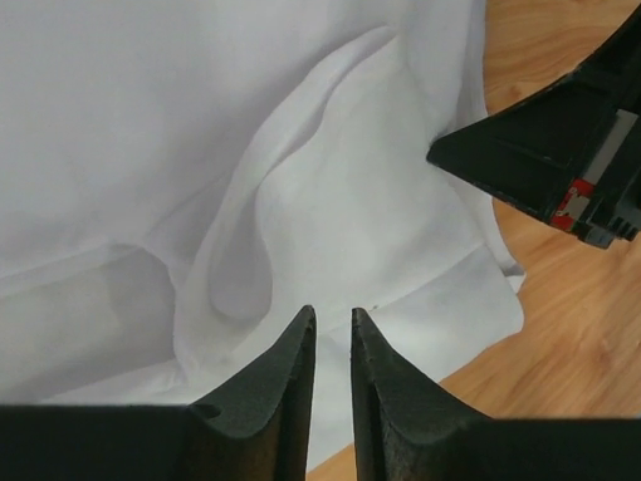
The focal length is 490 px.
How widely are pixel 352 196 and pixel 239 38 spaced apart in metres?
0.084

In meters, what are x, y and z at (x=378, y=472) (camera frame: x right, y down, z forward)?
(0.007, 0.028, 0.058)

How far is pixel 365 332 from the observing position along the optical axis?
0.393ft

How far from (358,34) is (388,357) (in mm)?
172

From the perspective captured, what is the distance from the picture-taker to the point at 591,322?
0.411 m

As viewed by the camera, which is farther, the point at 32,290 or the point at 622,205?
the point at 622,205

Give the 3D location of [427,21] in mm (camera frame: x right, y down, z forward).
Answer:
(55, -112, 252)

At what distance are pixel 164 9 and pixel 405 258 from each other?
163mm

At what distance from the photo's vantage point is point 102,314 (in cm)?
17.6

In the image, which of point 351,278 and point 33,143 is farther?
point 351,278

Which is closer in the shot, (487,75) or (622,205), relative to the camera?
(622,205)

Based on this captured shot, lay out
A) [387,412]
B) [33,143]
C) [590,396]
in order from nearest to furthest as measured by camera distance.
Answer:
[387,412], [33,143], [590,396]

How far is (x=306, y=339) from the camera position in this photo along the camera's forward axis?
116 millimetres

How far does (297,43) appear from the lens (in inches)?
8.25

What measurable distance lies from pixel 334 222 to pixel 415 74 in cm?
8.7

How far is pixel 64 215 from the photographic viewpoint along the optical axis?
0.543 ft

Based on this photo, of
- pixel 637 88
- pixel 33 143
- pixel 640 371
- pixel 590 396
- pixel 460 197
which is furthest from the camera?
pixel 640 371

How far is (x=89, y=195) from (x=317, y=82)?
98mm

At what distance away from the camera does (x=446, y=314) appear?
0.892 feet

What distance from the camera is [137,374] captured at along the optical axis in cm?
18.7

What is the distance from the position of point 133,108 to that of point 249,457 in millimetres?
157

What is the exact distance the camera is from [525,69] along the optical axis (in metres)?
0.309

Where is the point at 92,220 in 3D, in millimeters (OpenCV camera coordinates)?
(-78, -7, 171)
